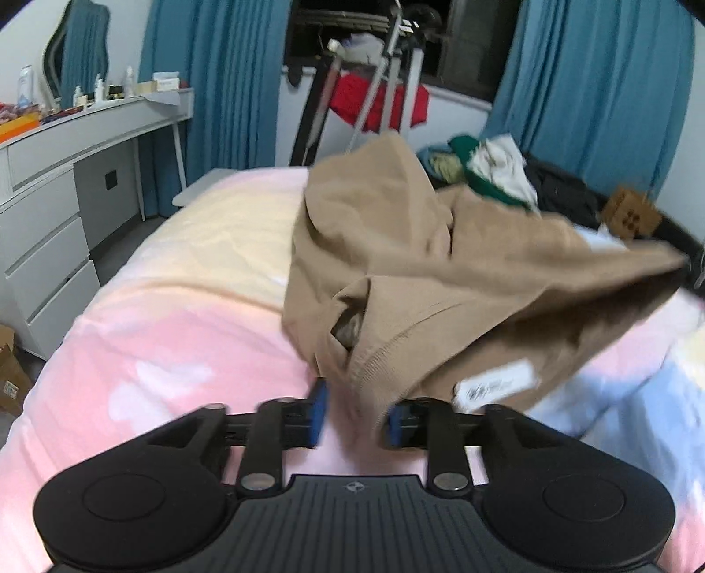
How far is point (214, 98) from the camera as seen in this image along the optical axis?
1299 millimetres

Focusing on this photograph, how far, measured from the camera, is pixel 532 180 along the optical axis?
1.102m

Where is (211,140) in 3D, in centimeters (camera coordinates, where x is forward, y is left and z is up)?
(142.8, 74.7, 85.7)

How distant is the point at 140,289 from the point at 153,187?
1691mm

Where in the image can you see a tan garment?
(441, 273)

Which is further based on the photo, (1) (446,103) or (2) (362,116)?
(1) (446,103)

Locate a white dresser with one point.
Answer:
[44,212]

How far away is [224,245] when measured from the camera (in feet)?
1.167

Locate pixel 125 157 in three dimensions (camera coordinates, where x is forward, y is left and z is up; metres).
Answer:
(1.255, 1.187, 0.768)

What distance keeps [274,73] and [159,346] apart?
1.558 metres

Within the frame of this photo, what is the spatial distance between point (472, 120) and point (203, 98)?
136.4 centimetres

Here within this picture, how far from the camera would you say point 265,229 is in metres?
0.384

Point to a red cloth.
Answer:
(379, 102)

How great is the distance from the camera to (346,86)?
3.420 ft

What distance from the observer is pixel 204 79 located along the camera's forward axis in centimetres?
124.1

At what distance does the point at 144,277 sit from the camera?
302 mm

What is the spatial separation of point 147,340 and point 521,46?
69.32 inches

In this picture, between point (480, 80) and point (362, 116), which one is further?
point (480, 80)

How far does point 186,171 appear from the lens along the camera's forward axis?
150.5cm

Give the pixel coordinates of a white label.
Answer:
[498, 388]

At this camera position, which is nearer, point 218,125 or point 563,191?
point 563,191
